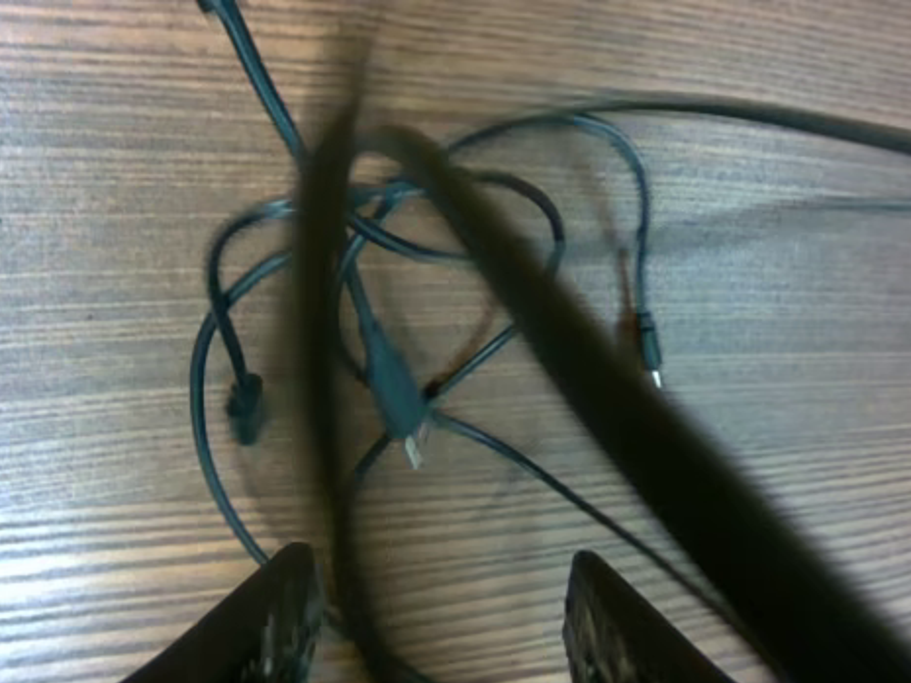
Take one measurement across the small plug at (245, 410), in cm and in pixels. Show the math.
True size ≈ 2.1 cm
Edge pixels: (241, 379), (251, 443)
Size in the image = √((251 − 241)² + (443 − 379)²) = 65 px
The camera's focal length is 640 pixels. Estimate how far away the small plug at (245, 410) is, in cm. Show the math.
Distance from the camera = focal length × true size / size in the image = 640 × 2.1 / 65 = 20.7 cm
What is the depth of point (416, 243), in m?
0.194
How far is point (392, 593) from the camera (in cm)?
23.1
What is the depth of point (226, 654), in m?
0.061
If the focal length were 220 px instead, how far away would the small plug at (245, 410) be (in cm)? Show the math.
Distance from the camera = focal length × true size / size in the image = 220 × 2.1 / 65 = 7.1 cm
